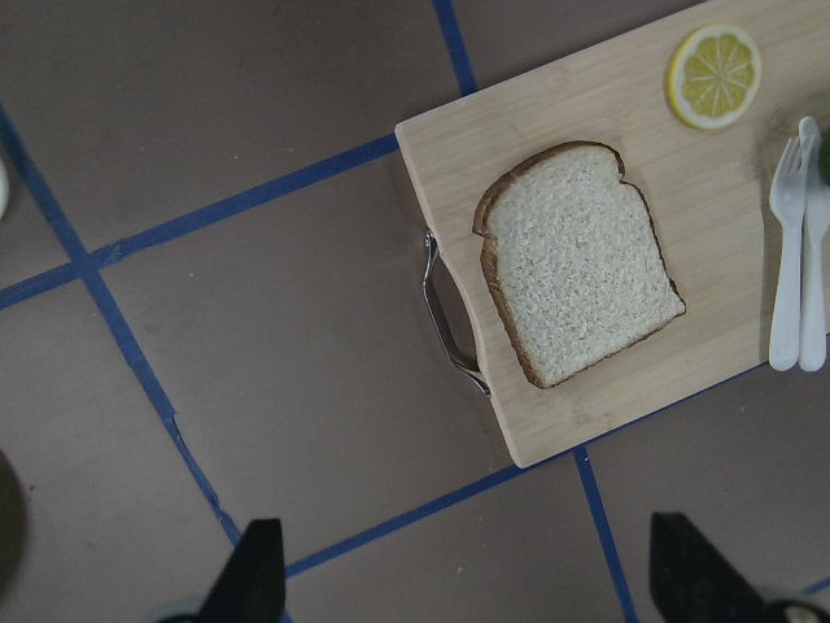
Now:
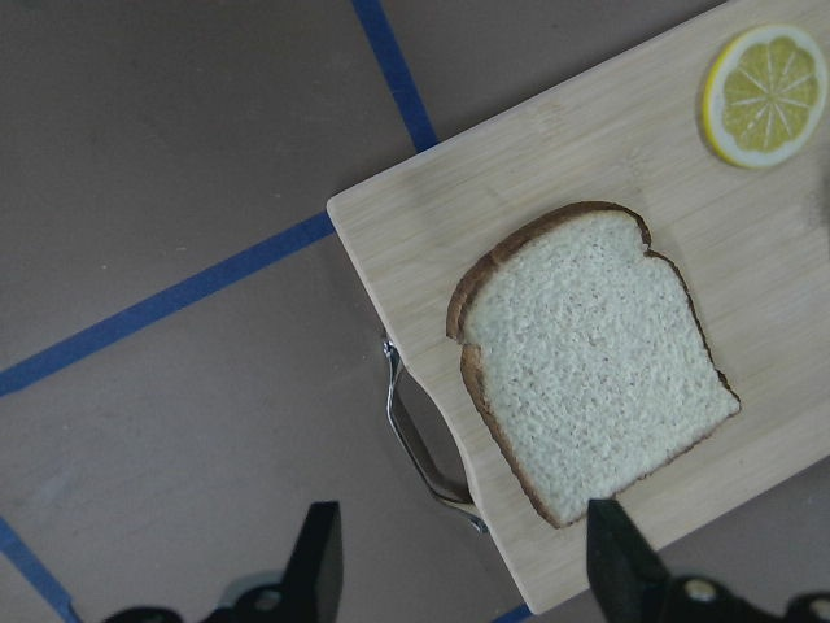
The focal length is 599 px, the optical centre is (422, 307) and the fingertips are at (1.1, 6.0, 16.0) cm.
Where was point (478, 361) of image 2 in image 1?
[494, 249]
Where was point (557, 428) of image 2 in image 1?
[547, 309]
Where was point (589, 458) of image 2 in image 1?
[569, 336]
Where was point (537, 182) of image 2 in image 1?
[546, 123]
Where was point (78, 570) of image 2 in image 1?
[183, 389]
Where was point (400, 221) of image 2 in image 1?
[447, 142]
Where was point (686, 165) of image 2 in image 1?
[655, 122]
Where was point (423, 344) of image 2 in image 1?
[455, 237]
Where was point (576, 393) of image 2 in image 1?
[563, 284]
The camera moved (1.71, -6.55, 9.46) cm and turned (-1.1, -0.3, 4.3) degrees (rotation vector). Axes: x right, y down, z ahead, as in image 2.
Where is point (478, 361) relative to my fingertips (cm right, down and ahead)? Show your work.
In image 1: (494, 249)
Lens distortion: small
Without the rotation = (494, 249) rotated by (1.1, 0.3, -4.3) degrees = (492, 232)
Parallax in y = 232 - 361 = -129 px
Pixels from centre = 232 - 307 = -75 px
Depth = (focal length * move down - pixels from centre * move ahead) / parallax = (599 * (-6.55) - (-75) * 9.46) / (-129) = (-3923.45 - (-709.5)) / (-129) = -3213.95 / (-129) = 24.9 cm
Right of the camera = (x - centre x) * depth / focal length = (478 - 422) * 24.9 / 599 = 2.3 cm
Down from the camera = (y - centre y) * depth / focal length = (361 - 307) * 24.9 / 599 = 2.2 cm
Offset = (right, down, depth) - fingertips = (2.3, 2.2, 24.9) - (1.1, 6.0, 16.0) = (1.2, -3.8, 8.9) cm
Is that point where the fingertips would close? no
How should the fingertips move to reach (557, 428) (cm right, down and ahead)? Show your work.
In image 1: (547, 309)
Lens distortion: small
Without the rotation = (547, 309) rotated by (1.1, 0.3, -4.3) degrees = (550, 288)
Parallax in y = 288 - 428 = -140 px
Pixels from centre = 288 - 307 = -19 px
Depth = (focal length * move down - pixels from centre * move ahead) / parallax = (599 * (-6.55) - (-19) * 9.46) / (-140) = (-3923.45 - (-179.74)) / (-140) = -3743.71 / (-140) = 26.7 cm
Right of the camera = (x - centre x) * depth / focal length = (557 - 422) * 26.7 / 599 = 6.0 cm
Down from the camera = (y - centre y) * depth / focal length = (428 - 307) * 26.7 / 599 = 5.4 cm
Offset = (right, down, depth) - fingertips = (6.0, 5.4, 26.7) - (1.1, 6.0, 16.0) = (4.9, -0.6, 10.7) cm
Is that point where the fingertips would close? no
